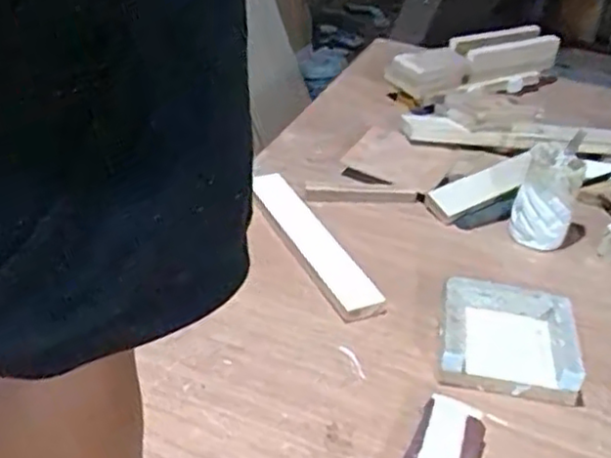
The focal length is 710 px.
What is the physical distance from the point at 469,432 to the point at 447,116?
594mm

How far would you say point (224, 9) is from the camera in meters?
0.244

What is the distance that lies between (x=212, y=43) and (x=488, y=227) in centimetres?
67.8

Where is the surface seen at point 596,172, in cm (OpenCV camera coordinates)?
(41.1, -8.0, 100.4)

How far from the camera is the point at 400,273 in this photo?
0.796 meters

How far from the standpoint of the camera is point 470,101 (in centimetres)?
108.0

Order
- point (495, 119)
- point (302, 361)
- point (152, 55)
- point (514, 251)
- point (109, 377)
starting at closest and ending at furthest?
point (152, 55) < point (109, 377) < point (302, 361) < point (514, 251) < point (495, 119)

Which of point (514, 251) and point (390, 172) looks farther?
point (390, 172)

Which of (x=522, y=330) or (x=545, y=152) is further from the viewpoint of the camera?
(x=545, y=152)

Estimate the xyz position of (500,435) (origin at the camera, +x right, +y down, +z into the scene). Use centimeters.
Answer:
(16.5, 17.5, 60.5)

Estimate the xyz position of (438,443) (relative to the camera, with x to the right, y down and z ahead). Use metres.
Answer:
(0.112, 0.182, 0.600)

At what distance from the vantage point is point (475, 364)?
2.170ft

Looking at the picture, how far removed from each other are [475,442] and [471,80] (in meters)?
0.678

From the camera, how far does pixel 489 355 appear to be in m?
0.669

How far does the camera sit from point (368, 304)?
711mm

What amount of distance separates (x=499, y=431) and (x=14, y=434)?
44.5cm

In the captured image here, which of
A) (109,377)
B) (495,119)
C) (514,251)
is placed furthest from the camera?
(495,119)

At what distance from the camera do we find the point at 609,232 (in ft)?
2.689

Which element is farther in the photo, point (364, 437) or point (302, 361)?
point (302, 361)

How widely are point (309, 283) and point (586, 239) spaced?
0.353m

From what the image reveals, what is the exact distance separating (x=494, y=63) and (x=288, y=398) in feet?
2.300

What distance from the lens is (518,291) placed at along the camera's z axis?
0.714 meters

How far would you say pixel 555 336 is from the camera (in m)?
0.668
